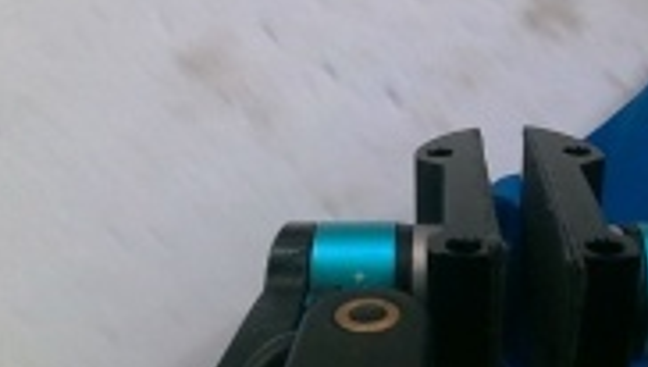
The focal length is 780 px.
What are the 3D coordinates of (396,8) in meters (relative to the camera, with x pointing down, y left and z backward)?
(-0.038, -0.016, -0.168)

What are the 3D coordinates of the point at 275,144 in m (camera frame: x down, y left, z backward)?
(-0.007, 0.008, -0.150)

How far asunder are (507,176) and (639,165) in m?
0.025

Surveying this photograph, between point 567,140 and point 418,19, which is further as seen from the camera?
point 418,19

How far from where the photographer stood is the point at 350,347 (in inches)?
2.72

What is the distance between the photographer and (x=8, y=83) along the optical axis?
0.519 ft

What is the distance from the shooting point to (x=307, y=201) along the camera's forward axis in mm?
143

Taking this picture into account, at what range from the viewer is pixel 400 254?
87mm

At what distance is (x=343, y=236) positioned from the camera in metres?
0.090

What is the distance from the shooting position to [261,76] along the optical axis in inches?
6.24

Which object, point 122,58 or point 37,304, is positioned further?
point 122,58

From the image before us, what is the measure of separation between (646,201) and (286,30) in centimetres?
8.1

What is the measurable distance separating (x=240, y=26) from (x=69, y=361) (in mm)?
75

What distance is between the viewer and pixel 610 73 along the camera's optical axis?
6.23 inches

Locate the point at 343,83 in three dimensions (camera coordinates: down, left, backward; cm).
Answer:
(-2.0, -0.4, -15.7)

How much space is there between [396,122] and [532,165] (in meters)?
0.051

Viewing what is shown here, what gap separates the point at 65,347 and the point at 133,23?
0.070 meters

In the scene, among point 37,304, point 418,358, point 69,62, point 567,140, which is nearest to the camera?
point 418,358

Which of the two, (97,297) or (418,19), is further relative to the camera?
(418,19)

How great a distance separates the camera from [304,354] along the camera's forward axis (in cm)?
6.8

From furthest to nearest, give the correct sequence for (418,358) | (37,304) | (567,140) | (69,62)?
(69,62) > (37,304) > (567,140) > (418,358)

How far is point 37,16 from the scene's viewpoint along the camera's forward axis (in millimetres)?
168

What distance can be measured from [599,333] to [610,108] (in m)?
0.085
